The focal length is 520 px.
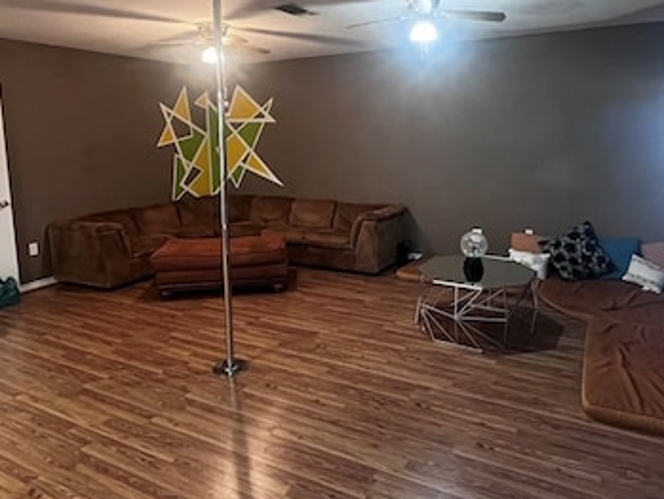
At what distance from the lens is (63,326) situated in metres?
4.25

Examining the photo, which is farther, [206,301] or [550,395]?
[206,301]

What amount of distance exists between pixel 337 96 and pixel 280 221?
1.63 meters

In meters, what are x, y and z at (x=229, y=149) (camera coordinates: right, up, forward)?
(-1.10, 1.12, 5.65)

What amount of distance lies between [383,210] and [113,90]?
3.27 metres

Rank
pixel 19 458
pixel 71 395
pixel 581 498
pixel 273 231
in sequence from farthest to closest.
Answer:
pixel 273 231, pixel 71 395, pixel 19 458, pixel 581 498

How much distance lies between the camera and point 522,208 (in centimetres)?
515

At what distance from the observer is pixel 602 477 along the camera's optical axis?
2257 mm

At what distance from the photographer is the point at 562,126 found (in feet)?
15.7

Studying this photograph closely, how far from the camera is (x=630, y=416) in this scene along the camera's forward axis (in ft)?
8.40

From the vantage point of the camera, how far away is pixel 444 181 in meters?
5.54

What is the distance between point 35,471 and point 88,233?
300cm

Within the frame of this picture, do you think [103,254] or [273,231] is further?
[273,231]

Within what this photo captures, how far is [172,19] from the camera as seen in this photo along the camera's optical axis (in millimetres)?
3847

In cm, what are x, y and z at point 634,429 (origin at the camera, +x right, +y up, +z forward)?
(147, -85, 255)

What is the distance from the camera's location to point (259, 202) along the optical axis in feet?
20.9

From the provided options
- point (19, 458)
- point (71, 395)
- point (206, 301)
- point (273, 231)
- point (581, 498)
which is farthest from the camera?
point (273, 231)

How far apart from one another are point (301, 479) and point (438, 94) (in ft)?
13.8

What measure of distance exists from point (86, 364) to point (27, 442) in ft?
2.83

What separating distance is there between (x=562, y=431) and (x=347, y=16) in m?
3.05

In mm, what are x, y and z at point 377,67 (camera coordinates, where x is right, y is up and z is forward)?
(524, 2058, 5599)

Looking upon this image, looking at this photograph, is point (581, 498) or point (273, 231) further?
point (273, 231)

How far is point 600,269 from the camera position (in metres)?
4.50
